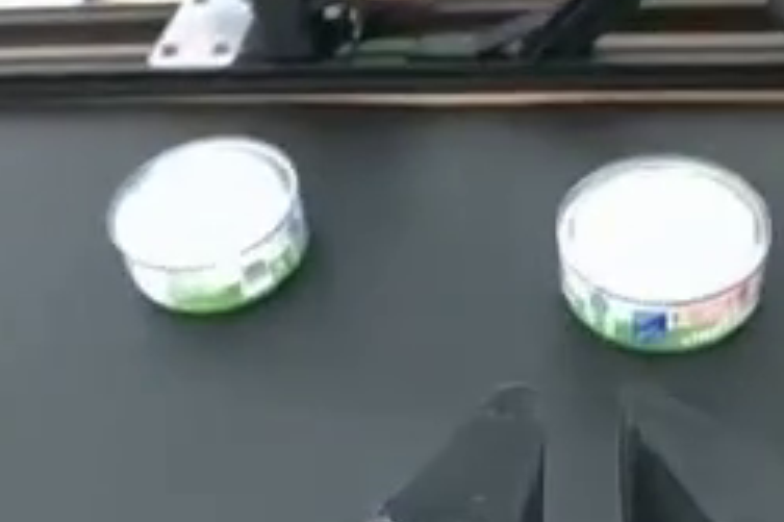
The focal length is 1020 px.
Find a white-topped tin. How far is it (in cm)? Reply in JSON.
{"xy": [204, 220], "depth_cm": 44.4}
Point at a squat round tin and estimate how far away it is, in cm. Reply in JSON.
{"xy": [663, 223], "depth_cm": 41.6}
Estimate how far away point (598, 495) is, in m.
0.367
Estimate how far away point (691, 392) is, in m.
0.395
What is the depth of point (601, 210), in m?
0.426
